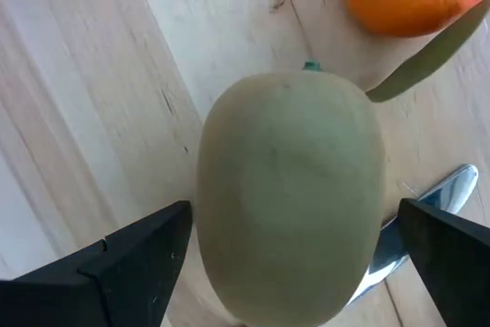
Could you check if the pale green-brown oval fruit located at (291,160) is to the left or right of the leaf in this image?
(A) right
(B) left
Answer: B
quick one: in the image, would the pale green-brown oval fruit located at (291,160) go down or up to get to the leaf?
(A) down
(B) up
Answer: B
